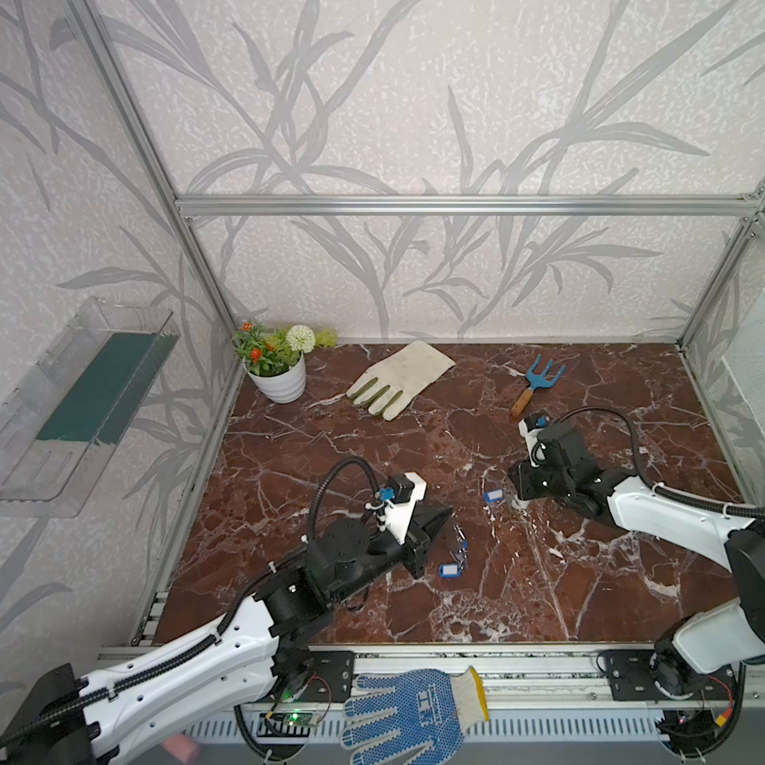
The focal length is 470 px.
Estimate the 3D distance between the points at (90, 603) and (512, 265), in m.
1.039
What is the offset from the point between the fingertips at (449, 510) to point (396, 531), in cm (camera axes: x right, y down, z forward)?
-7.5, 1.0, -7.0
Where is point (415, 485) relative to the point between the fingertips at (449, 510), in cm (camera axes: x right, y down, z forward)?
-4.7, -6.0, -9.6
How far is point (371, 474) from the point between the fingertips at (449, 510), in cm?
17.1
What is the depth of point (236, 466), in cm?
100.4
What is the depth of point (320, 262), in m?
1.099
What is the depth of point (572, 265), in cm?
112.0
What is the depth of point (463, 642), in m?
0.789
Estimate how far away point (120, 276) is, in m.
0.840
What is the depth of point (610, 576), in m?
0.858
